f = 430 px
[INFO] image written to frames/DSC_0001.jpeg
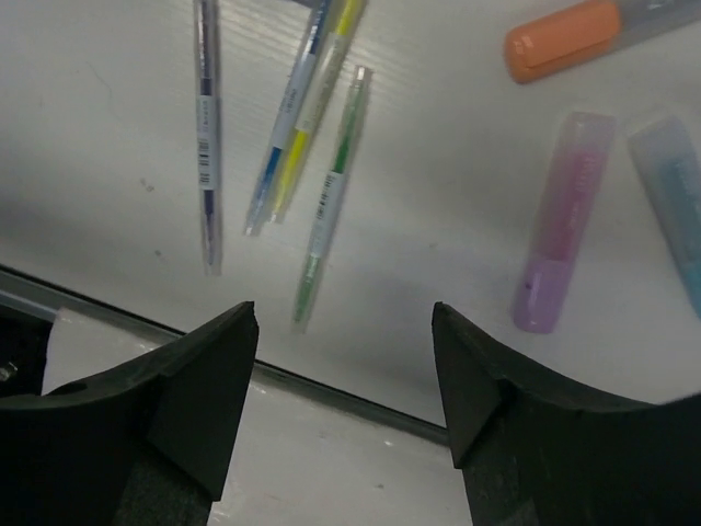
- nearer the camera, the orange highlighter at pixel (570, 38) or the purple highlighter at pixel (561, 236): the orange highlighter
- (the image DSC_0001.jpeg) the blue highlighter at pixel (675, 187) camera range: 0.207 m
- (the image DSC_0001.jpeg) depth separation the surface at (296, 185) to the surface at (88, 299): 0.036 m
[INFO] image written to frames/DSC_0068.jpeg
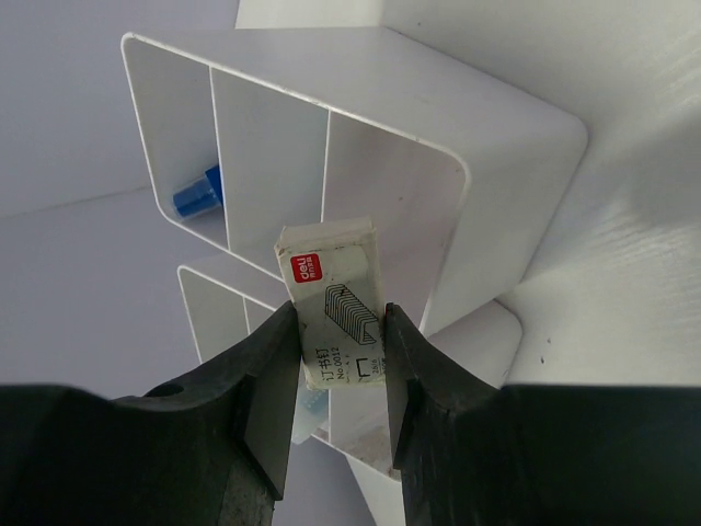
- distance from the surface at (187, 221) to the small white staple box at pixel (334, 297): 0.135 m
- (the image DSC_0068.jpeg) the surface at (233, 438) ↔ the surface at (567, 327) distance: 0.176 m
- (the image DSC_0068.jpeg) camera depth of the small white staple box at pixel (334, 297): 0.133 m
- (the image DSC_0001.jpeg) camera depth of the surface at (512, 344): 0.253 m
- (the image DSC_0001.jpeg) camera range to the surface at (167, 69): 0.220 m
